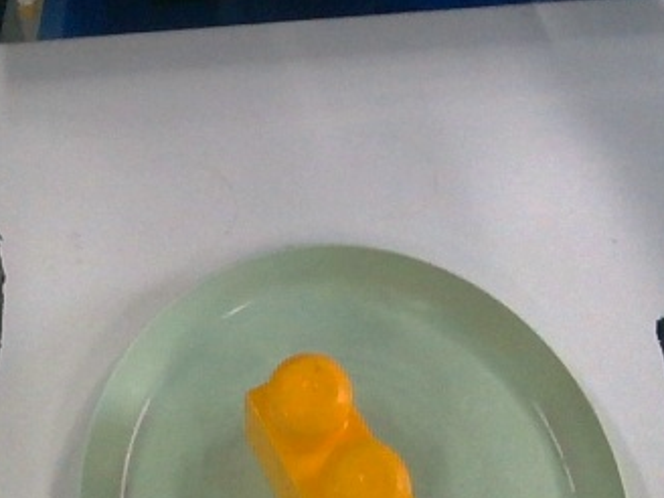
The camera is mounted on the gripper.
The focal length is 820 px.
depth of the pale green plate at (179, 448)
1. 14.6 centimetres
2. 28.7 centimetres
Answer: 2
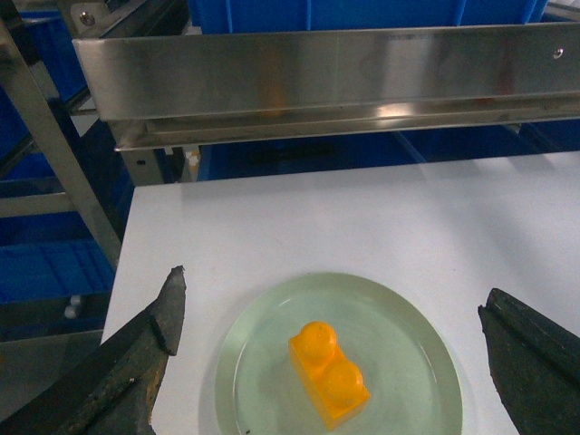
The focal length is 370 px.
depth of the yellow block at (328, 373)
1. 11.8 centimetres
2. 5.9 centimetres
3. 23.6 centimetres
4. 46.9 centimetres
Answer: 3
